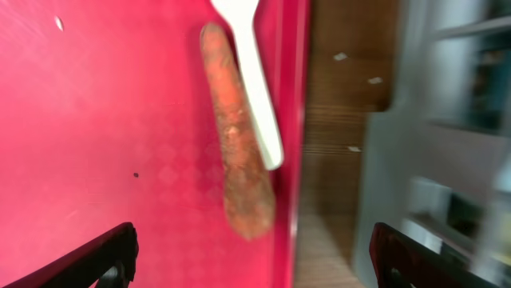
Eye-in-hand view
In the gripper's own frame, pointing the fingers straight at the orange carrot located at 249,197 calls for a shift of 4 mm to the left and 31 mm down.
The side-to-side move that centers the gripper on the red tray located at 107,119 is 101 mm to the left.
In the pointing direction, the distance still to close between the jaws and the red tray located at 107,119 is 94 mm.
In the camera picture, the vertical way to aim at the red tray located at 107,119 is up.
